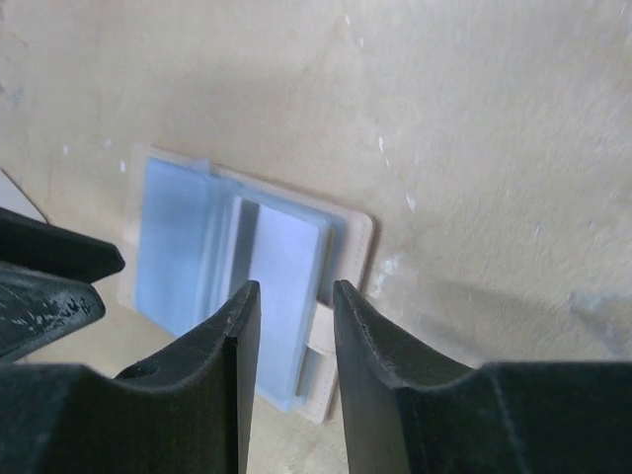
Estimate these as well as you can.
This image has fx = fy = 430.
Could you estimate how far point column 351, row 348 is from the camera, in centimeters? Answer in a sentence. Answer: Looking through the camera, point column 351, row 348 is about 9.9 cm away.
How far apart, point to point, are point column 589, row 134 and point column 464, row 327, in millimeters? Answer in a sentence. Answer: distance from point column 589, row 134 to point column 464, row 327 is roughly 78 mm
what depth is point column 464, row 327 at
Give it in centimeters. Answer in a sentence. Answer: From where the picture was taken, point column 464, row 327 is about 16.4 cm away.
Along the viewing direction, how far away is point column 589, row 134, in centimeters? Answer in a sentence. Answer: Along the camera's viewing axis, point column 589, row 134 is 13.7 cm out.
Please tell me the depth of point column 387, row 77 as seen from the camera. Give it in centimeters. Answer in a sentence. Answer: The distance from the camera to point column 387, row 77 is 17.1 cm.
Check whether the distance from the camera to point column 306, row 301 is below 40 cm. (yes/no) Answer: yes
